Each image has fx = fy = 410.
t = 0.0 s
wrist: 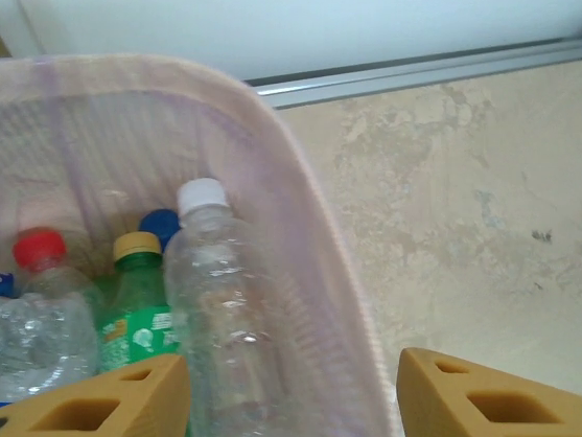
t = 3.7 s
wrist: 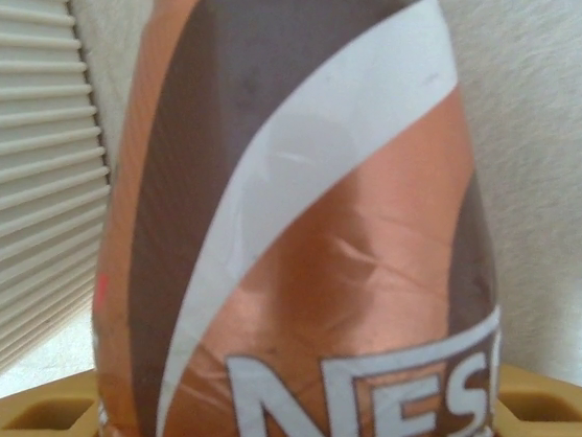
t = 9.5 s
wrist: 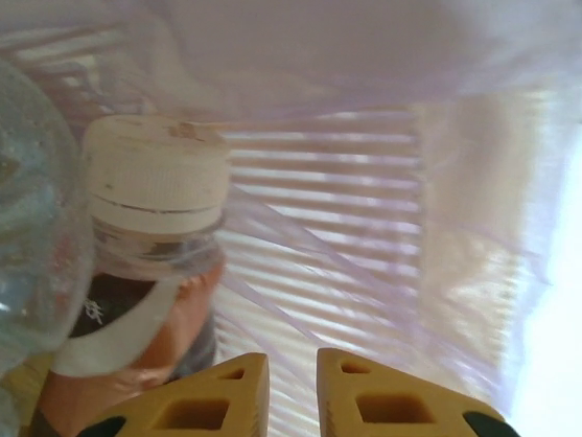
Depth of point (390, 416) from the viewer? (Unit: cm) Approx. 7 centimetres
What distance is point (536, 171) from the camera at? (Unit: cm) Approx. 33 centimetres
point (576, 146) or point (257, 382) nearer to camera Point (257, 382)
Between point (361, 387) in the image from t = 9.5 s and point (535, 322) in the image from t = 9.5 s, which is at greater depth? Point (535, 322) in the image from t = 9.5 s
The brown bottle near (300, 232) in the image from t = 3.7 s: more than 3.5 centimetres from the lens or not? Yep
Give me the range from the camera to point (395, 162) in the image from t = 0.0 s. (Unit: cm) Approx. 56 centimetres
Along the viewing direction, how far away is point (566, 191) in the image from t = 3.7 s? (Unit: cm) Approx. 7 centimetres
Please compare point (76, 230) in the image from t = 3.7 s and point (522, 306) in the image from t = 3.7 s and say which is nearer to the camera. Point (522, 306) in the image from t = 3.7 s
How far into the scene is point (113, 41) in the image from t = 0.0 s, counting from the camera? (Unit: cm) Approx. 50 centimetres
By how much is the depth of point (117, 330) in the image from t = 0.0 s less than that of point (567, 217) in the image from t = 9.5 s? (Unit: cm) 11 centimetres
